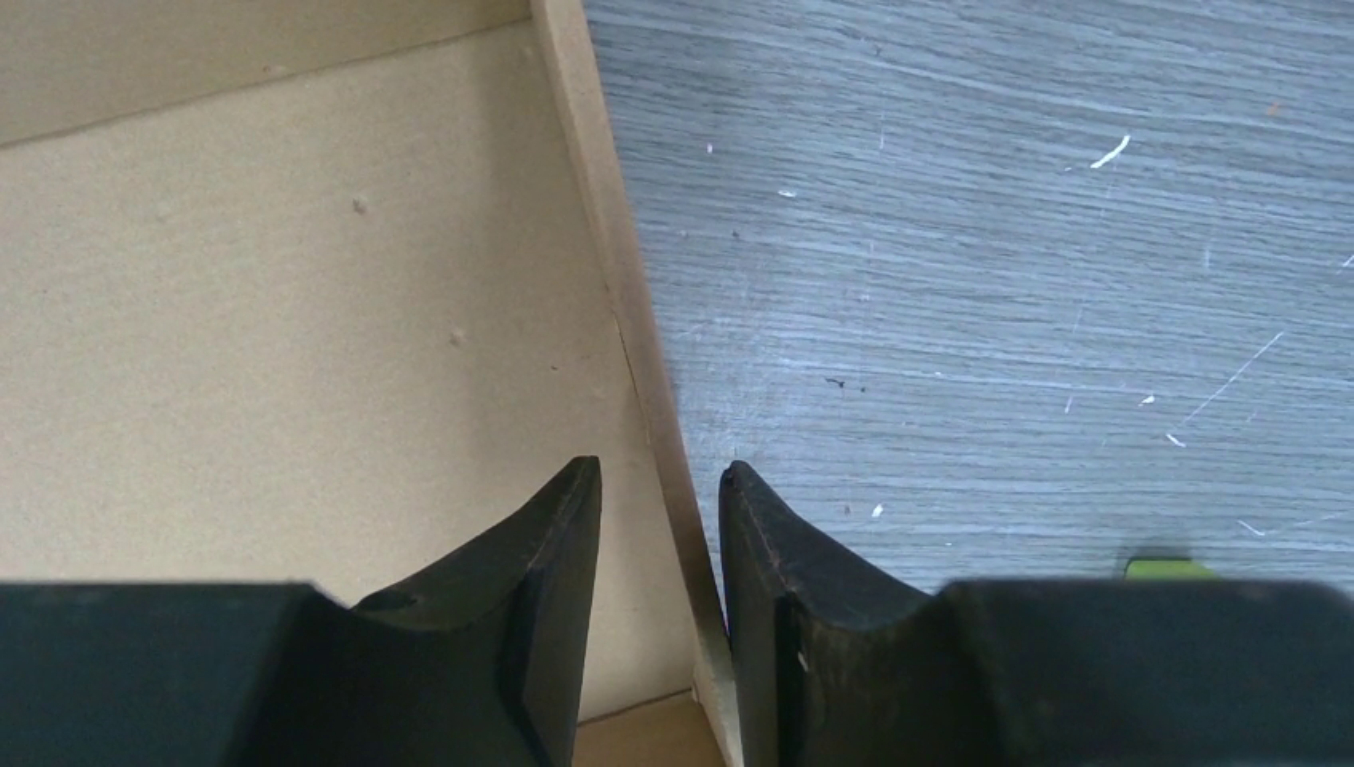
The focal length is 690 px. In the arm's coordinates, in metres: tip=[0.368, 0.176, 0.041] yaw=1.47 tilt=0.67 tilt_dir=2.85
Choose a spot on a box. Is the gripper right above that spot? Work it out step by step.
Box: pixel (331, 336)
Where the gripper would land: (654, 475)
Error right in the picture ≈ -0.071 m
Error up in the picture ≈ 0.029 m
Picture right, in the arm's axes = (cos(yaw), sin(yaw)) = (cos(1.47), sin(1.47)) = (0.101, 0.995)
Picture up, in the arm's axes = (-sin(yaw), cos(yaw)) = (-0.995, 0.101)
Move = error right * picture right + error up * picture up = -0.071 * (0.101, 0.995) + 0.029 * (-0.995, 0.101) = (-0.036, -0.068) m
Goal = tip + move = (0.368, 0.176) + (-0.036, -0.068) = (0.332, 0.108) m
Distance to move = sqrt((-0.036)^2 + (-0.068)^2) = 0.077 m
Lined up (within 0.02 m)? 0.077 >= 0.02, so no
